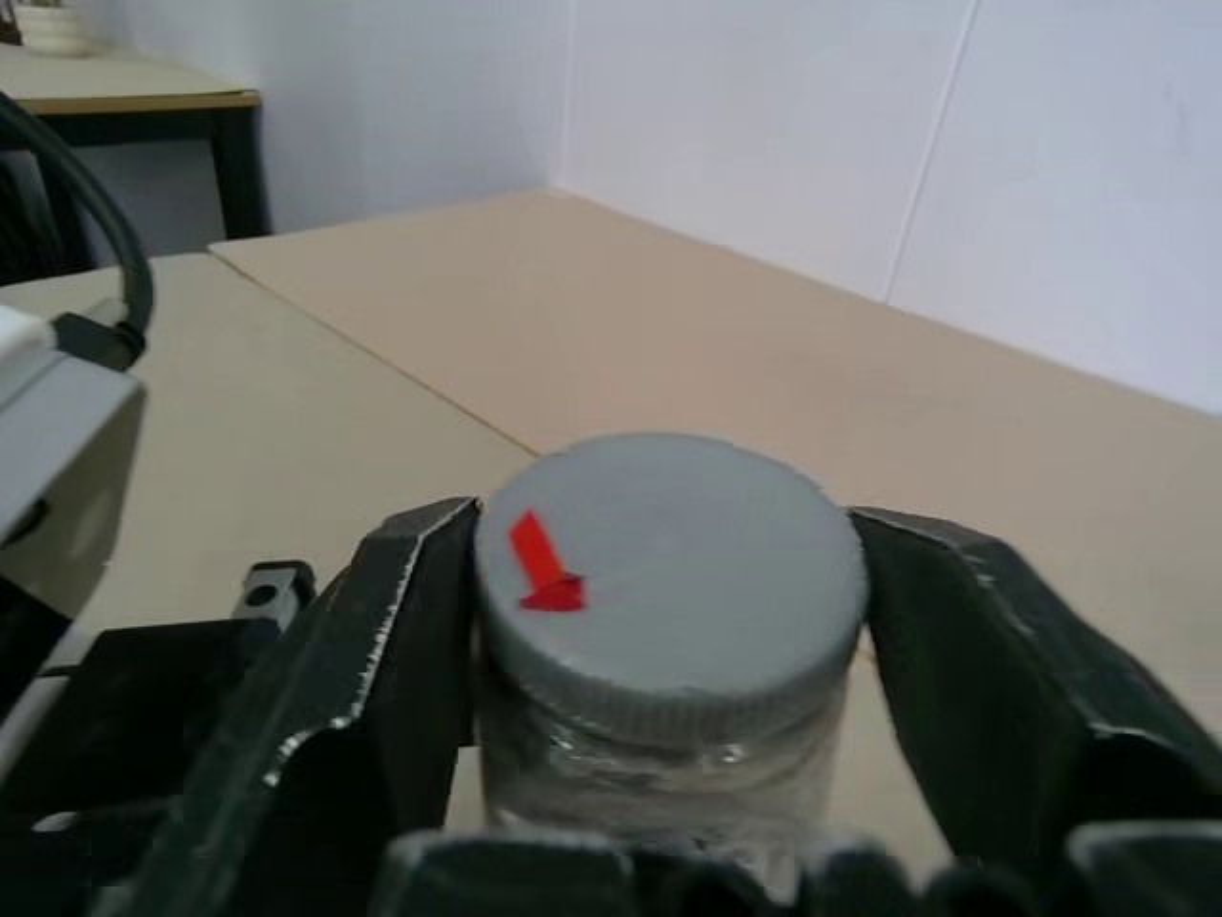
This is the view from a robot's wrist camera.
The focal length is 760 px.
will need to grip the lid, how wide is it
41 mm
